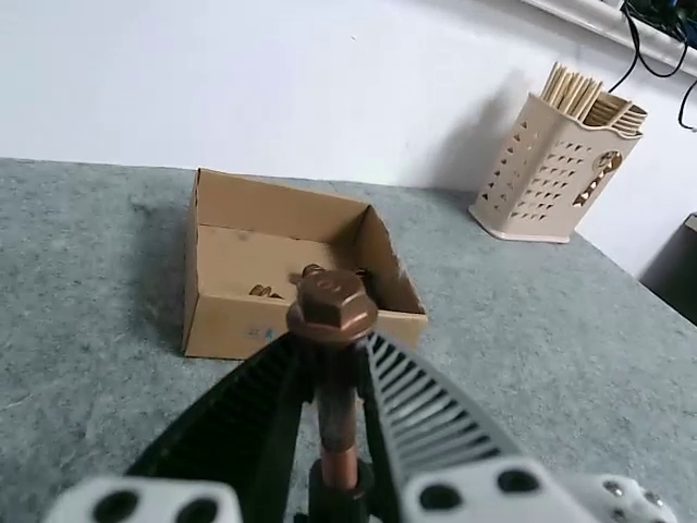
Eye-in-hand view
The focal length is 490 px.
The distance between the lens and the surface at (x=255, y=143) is 0.502 meters.
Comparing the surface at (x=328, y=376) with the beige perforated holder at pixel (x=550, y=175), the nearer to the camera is the surface at (x=328, y=376).
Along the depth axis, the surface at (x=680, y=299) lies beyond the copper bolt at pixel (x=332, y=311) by 1.184 meters.
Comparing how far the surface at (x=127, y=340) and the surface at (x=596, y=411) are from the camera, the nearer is the surface at (x=127, y=340).
